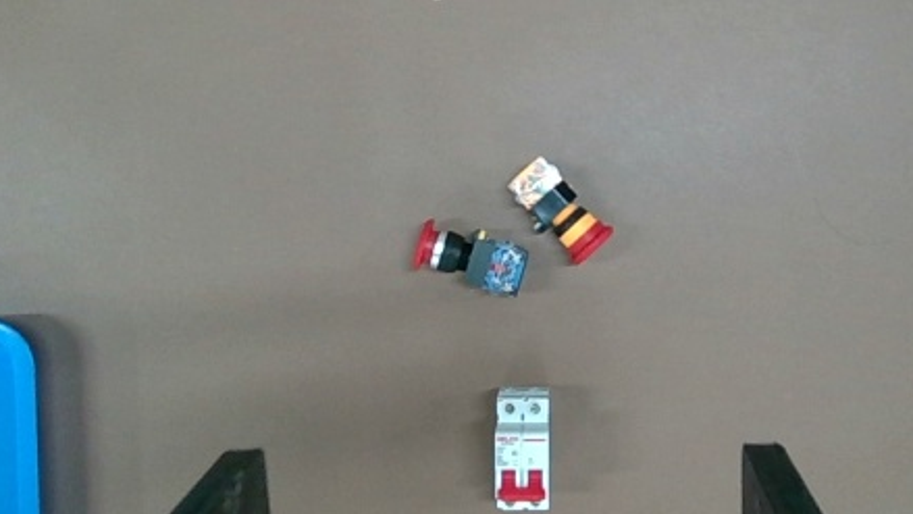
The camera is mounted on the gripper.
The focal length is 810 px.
The white circuit breaker at (523, 448) sits 0.53 m from the camera.
